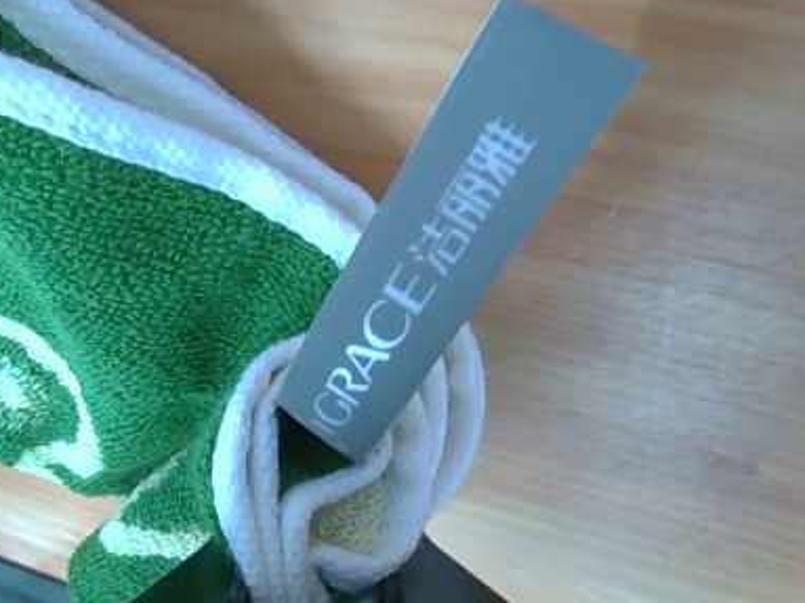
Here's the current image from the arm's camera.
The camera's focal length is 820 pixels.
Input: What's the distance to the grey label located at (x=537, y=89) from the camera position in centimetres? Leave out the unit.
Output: 7.2
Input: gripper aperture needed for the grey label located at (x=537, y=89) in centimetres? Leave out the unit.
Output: 1.4
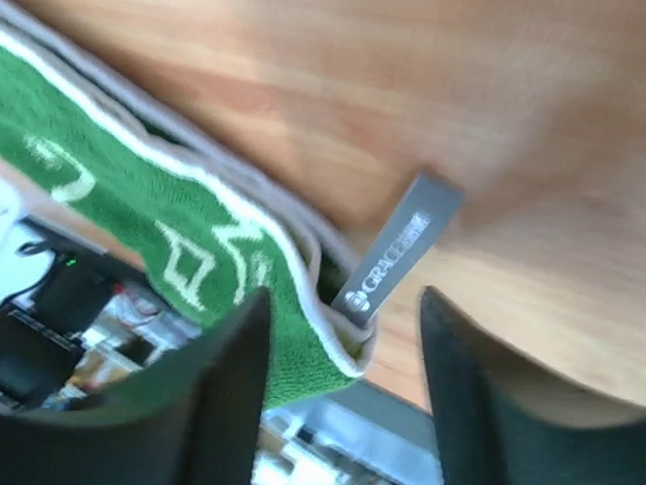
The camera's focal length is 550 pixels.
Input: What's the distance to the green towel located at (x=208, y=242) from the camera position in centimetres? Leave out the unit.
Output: 21.6
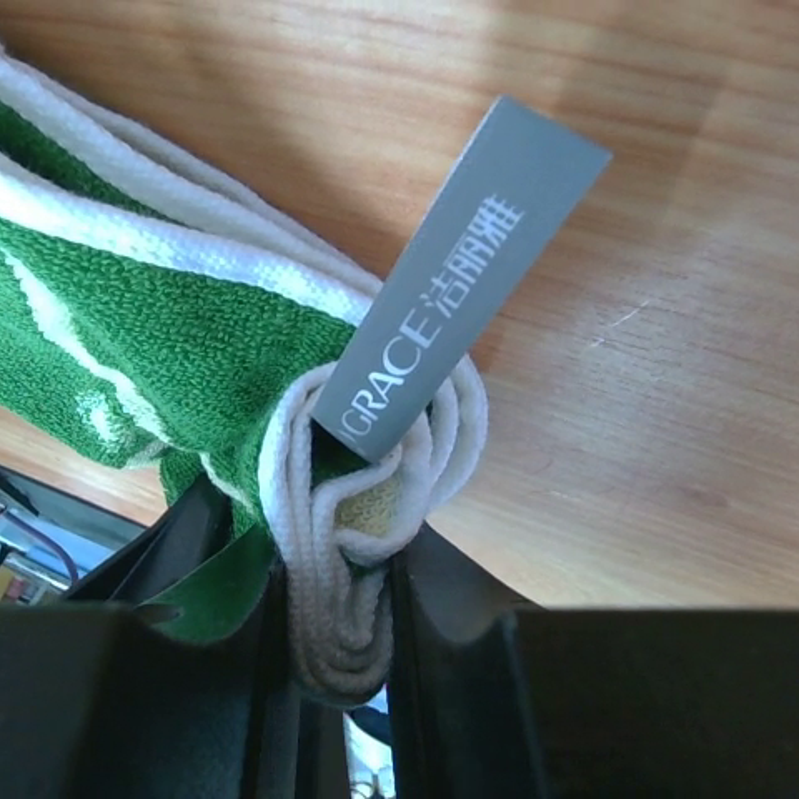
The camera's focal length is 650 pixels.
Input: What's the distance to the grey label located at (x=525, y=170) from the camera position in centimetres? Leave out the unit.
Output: 7.1
